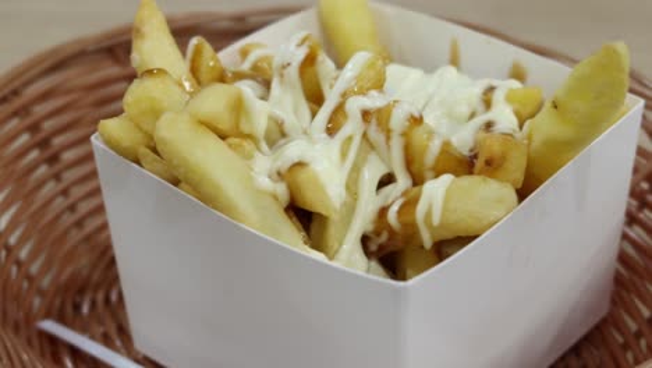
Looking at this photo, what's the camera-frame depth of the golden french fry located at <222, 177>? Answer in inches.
16.2
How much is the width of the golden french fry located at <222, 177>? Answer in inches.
0.6
